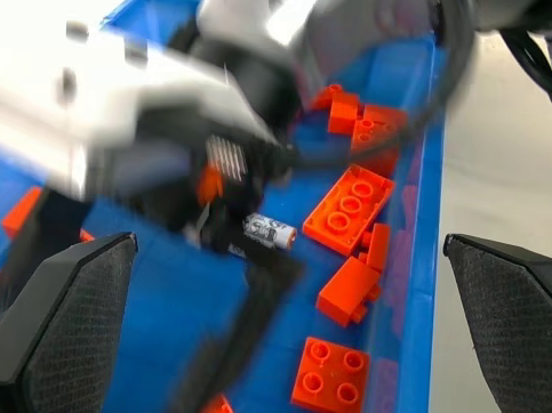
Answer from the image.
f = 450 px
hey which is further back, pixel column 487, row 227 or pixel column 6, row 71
pixel column 487, row 227

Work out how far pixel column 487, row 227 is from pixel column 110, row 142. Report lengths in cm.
25.1 centimeters

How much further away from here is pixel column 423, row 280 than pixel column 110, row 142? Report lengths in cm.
8.4 centimeters

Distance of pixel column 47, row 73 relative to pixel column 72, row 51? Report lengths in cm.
0.8 centimeters

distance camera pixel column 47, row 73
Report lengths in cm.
9.1 centimeters

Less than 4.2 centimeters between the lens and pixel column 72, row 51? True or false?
false

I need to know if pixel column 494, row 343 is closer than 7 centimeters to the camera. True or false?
false

